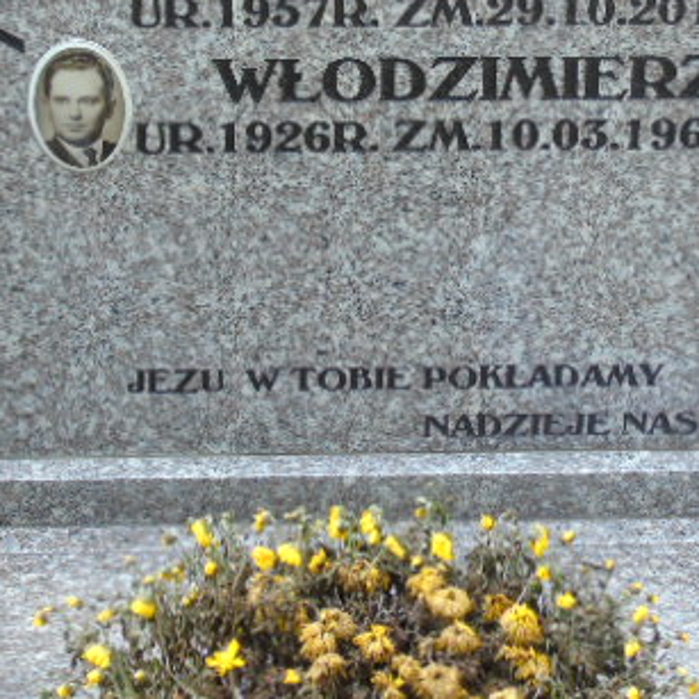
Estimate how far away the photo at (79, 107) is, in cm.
199.0
